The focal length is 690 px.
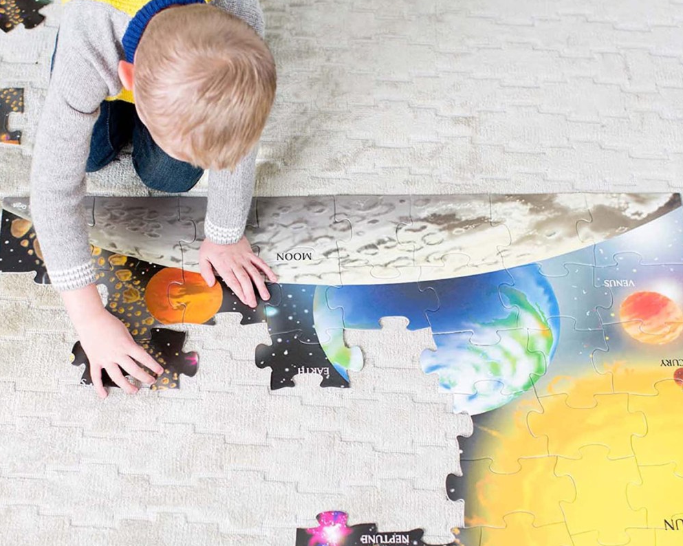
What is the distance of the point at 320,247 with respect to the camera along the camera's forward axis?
1163 mm

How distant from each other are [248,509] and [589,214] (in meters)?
0.75

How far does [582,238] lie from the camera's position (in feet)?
3.88

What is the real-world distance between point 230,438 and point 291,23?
0.82m

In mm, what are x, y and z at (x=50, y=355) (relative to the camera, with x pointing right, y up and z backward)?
(-457, -129, -1084)

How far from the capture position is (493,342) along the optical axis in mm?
1102

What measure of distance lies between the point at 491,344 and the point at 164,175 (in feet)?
1.94

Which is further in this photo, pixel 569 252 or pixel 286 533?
pixel 569 252

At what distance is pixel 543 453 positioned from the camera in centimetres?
104

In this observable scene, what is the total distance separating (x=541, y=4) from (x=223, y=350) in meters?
0.96

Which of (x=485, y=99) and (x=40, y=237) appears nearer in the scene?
(x=40, y=237)

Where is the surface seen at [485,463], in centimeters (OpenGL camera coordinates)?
(21, -28, -103)

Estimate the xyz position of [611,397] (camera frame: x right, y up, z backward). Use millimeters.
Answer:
(419, -194, -1072)

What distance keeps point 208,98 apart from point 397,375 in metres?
0.55

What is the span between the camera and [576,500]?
3.32 ft

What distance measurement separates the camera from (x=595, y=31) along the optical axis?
1.40 meters

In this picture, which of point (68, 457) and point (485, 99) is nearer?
point (68, 457)

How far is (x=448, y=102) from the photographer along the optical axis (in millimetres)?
1316

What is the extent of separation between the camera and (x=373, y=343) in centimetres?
110

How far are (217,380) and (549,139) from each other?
2.45 feet

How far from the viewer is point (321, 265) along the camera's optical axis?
1145mm
